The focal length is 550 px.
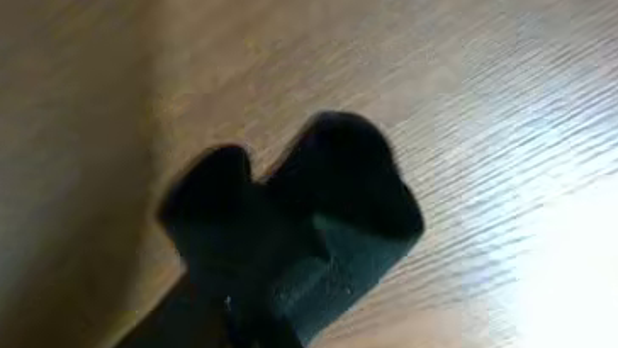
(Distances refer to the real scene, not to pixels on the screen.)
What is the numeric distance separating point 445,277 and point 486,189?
4.1 cm

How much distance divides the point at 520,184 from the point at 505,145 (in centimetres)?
1.8

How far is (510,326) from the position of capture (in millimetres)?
249

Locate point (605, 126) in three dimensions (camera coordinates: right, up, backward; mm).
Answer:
(110, 19, -220)

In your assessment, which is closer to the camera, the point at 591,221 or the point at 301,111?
the point at 301,111

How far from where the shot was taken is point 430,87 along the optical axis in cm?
21.0

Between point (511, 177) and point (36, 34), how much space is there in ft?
0.625

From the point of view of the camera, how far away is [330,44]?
20.2 centimetres

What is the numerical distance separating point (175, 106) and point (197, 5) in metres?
0.039

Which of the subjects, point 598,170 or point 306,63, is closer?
point 306,63

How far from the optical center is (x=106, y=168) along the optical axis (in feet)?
0.701

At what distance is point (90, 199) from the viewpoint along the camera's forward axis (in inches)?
8.57

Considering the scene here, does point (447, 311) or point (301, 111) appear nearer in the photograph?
point (301, 111)

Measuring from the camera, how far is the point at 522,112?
0.708 ft

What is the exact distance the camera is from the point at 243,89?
8.11 inches

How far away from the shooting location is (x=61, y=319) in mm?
237

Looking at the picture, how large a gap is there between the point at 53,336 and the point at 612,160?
0.242m

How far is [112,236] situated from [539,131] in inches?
6.81

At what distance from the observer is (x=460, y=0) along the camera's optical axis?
0.200 m

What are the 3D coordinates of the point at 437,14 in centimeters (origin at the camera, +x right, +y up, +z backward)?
(4.6, 5.8, -20.1)

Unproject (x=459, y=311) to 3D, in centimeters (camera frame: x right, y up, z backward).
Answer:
(6.1, -5.7, -24.5)
